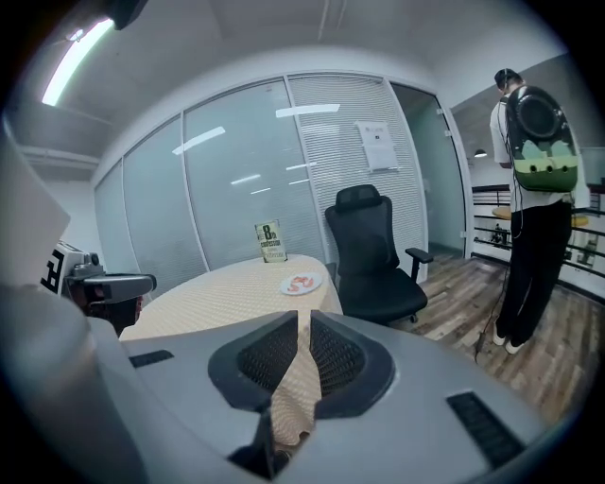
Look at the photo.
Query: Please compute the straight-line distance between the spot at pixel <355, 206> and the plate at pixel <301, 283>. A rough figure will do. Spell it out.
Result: seventy-six centimetres
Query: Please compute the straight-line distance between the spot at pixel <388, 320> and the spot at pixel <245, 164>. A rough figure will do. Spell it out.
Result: one hundred forty-seven centimetres
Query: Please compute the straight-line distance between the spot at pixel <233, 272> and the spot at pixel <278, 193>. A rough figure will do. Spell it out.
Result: sixty-nine centimetres
